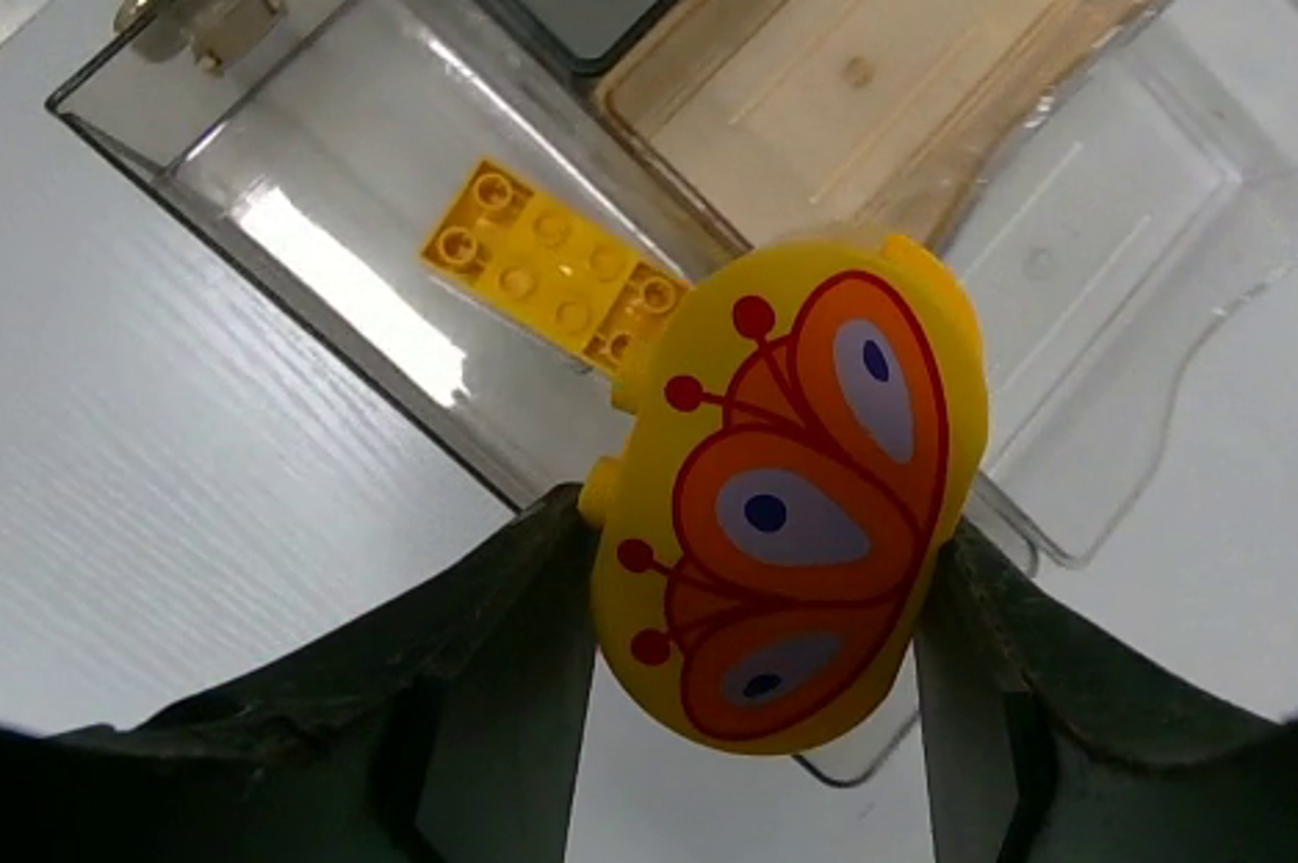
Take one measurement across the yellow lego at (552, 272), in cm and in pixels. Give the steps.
Physical size ≈ 3.1 cm
Endpoints: (522, 322), (586, 218)
Size in pixels = √((586 - 522)² + (322 - 218)²) = 122 px
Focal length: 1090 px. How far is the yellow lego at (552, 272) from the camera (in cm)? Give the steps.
Distance = focal length · physical size / size in pixels = 1090 · 3.1 / 122 = 27.7 cm
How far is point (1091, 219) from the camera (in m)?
0.340
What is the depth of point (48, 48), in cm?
26.7
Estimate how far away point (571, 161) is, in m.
0.298
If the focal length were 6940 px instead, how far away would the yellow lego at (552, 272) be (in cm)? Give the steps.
Distance = focal length · physical size / size in pixels = 6940 · 3.1 / 122 = 176.3 cm
